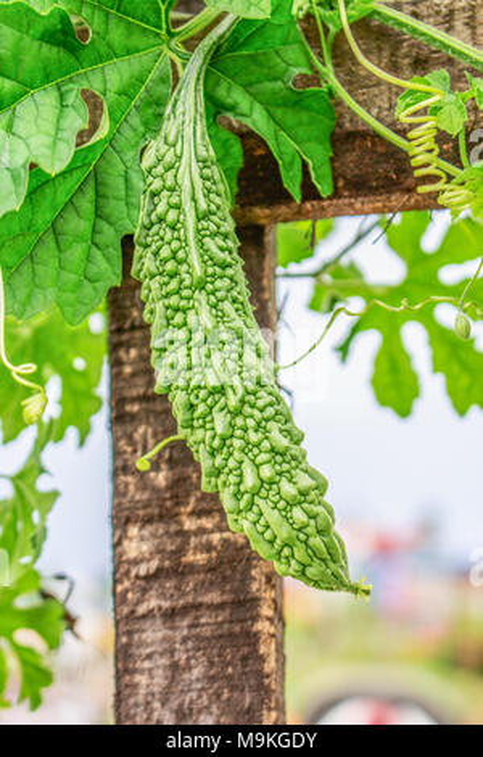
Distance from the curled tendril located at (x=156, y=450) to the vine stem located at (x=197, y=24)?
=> 148 mm
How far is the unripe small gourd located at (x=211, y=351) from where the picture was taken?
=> 501 mm
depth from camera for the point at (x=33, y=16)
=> 512 mm
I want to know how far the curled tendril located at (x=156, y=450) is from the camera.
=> 552 mm
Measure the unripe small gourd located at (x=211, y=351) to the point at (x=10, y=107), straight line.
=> 101 mm
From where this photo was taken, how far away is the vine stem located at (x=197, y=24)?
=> 559 mm
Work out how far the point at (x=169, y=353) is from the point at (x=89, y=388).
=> 274 mm
